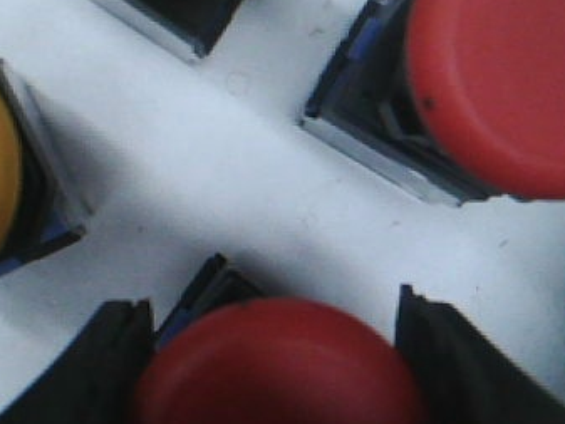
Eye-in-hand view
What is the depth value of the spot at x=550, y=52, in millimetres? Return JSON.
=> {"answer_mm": 103}
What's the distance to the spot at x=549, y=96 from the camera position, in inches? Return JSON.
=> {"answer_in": 4}
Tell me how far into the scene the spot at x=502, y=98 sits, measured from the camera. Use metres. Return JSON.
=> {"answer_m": 0.10}
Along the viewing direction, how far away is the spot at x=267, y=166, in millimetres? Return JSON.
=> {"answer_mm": 174}
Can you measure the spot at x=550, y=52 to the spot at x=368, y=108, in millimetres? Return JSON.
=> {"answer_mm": 40}
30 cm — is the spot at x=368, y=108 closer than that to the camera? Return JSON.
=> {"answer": true}
